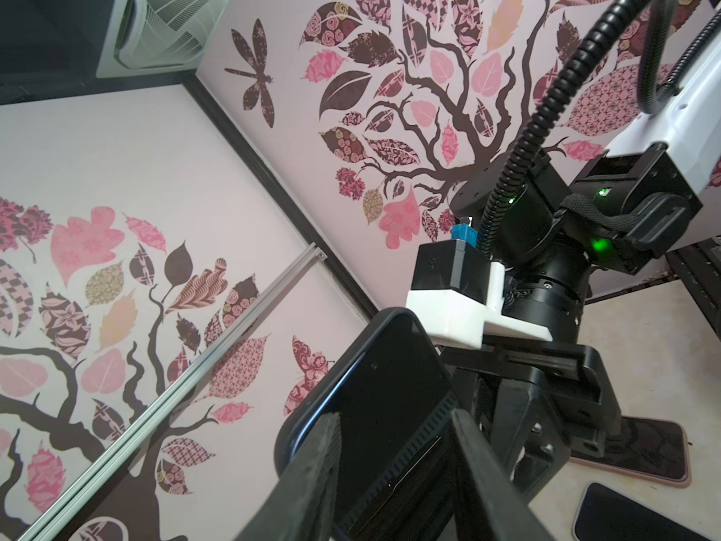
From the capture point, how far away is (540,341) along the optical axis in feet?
0.559

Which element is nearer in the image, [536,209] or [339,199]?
[536,209]

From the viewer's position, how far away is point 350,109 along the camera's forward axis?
68.8 centimetres

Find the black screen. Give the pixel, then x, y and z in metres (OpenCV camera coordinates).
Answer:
(388, 389), at (0.012, 0.044, 0.122)

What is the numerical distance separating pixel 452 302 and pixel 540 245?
4.32 inches

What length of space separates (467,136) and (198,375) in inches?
26.96

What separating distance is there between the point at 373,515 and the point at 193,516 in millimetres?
629

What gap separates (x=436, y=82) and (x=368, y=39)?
0.161m

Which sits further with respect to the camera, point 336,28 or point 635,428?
point 336,28

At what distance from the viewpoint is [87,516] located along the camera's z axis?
49.4cm

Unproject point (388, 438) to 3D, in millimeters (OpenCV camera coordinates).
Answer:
(12, 61, 120)

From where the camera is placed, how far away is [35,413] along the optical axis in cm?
49.1

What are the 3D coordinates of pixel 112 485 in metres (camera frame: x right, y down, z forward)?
(-0.374, 0.307, 0.519)

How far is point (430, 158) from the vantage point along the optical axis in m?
0.662

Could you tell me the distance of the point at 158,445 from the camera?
571 millimetres

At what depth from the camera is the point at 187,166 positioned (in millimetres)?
756

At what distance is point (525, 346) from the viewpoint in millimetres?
174

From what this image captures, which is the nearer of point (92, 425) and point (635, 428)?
point (635, 428)
